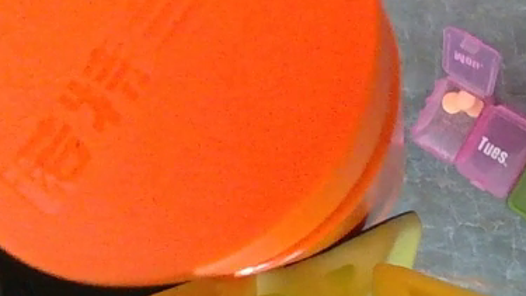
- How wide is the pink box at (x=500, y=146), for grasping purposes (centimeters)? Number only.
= 2.8
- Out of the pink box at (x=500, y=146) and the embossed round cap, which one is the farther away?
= pink box
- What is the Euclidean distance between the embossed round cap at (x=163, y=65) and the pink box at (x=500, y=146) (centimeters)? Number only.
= 23.4
